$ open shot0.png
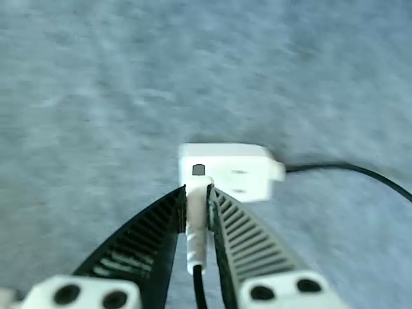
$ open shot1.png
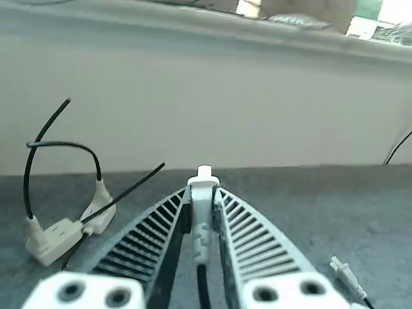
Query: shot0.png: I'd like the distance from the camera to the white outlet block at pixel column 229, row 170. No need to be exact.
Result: 157 millimeters.
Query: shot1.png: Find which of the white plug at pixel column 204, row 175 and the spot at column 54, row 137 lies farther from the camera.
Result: Probably the spot at column 54, row 137.
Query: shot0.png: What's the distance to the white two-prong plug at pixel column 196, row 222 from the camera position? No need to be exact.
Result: Maybe 132 millimeters.
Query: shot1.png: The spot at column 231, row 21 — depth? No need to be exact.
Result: Looks like 410 millimeters.
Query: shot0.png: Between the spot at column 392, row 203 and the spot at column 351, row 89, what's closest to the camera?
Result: The spot at column 351, row 89 is in front.
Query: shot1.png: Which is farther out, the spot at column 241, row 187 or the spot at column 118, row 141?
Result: It would be the spot at column 241, row 187.
